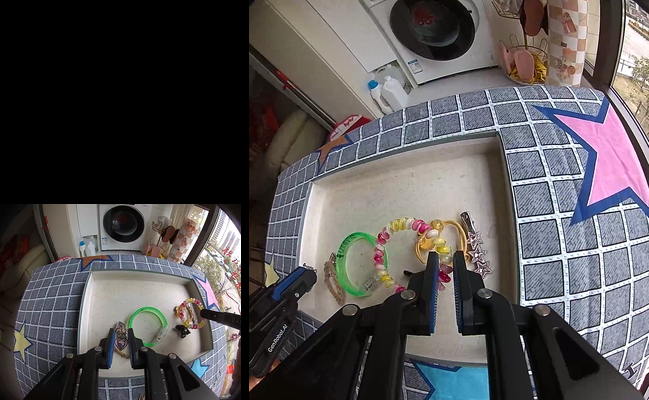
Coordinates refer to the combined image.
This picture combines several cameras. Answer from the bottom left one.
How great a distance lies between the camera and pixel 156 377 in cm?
4.2

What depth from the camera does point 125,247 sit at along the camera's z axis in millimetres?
1110

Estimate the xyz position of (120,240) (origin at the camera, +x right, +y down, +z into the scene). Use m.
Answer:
(-0.015, -0.813, 0.924)

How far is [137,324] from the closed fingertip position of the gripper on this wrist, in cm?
5.5

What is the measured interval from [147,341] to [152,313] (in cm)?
6.0

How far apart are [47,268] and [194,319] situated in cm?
50.0

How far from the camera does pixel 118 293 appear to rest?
0.673ft

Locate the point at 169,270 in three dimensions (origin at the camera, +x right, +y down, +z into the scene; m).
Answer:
(0.159, -0.122, 0.262)

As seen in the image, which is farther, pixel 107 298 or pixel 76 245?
pixel 76 245

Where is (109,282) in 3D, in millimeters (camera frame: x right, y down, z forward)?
(-28, -59, 217)

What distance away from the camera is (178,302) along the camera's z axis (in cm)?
20.6

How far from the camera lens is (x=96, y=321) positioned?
0.174 m

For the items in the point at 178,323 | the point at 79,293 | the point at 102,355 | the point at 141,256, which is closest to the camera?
the point at 102,355

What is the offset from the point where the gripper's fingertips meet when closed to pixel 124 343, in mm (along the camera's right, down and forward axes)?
(5, 26, 16)

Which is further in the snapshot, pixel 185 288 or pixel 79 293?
pixel 185 288

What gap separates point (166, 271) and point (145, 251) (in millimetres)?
1081

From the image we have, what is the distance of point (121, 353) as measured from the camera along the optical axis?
0.485 ft

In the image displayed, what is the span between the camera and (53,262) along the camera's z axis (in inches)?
33.90

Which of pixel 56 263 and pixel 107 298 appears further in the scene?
pixel 56 263

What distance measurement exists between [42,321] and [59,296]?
7.9 cm

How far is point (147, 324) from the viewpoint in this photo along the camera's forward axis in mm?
177

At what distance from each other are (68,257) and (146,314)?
3.549ft

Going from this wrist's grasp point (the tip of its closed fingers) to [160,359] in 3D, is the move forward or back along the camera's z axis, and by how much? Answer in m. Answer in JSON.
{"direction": "back", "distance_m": 0.068}

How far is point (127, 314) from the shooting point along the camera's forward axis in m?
0.184

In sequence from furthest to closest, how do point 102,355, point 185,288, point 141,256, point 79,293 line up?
1. point 141,256
2. point 185,288
3. point 79,293
4. point 102,355

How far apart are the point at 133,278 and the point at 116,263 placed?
7.6 centimetres

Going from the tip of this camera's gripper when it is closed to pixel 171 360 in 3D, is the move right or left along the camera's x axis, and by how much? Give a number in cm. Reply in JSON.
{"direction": "right", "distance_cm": 3.8}
